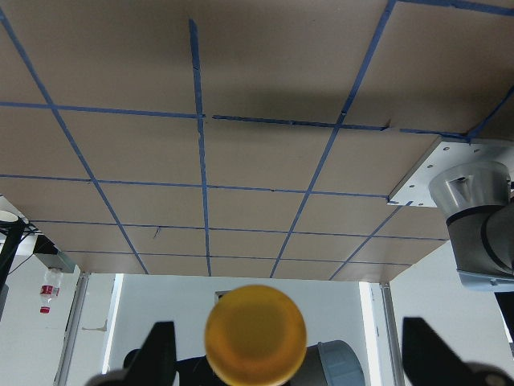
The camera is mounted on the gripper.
The left/right gap between the gripper fingers and the yellow button seen at 255,334 measures 13mm left.
